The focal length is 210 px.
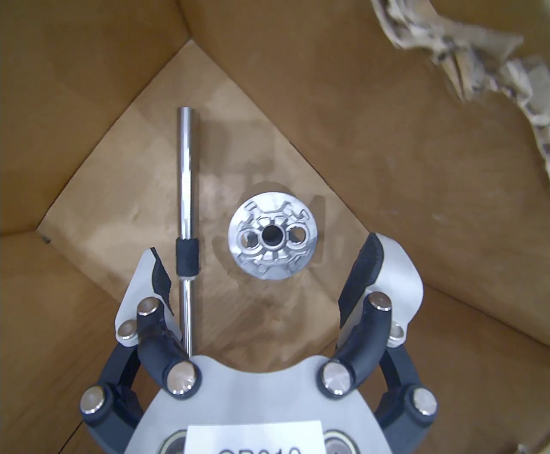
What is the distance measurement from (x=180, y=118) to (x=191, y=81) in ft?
0.124

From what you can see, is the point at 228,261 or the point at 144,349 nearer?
the point at 144,349

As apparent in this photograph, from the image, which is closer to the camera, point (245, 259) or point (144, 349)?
point (144, 349)

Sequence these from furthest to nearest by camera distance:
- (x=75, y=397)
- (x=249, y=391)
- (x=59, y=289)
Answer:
(x=59, y=289)
(x=75, y=397)
(x=249, y=391)

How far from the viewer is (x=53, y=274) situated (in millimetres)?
173

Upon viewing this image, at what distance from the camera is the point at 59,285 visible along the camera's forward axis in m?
0.170

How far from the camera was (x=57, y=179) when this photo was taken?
16.5 centimetres

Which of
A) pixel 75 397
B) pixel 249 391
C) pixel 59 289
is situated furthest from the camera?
pixel 59 289

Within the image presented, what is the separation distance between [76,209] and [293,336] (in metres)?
0.237

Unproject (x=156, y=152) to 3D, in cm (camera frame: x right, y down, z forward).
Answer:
(-9.0, -7.0, 17.4)

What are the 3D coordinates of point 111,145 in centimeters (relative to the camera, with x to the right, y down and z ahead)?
(-12.8, -7.8, 17.3)

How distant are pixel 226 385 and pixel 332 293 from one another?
166 mm

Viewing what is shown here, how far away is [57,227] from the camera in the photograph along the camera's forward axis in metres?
0.186

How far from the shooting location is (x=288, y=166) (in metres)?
0.178

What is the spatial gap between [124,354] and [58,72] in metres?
0.152

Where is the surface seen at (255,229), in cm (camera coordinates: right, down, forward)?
(-0.5, -0.3, 13.6)

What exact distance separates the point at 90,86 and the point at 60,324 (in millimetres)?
169

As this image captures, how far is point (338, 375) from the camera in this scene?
0.059 meters

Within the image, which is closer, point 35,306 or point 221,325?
point 35,306

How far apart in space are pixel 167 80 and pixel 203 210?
0.112 meters

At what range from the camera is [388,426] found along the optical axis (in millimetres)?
62

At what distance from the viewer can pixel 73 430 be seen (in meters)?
0.112

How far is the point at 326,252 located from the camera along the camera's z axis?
196 mm
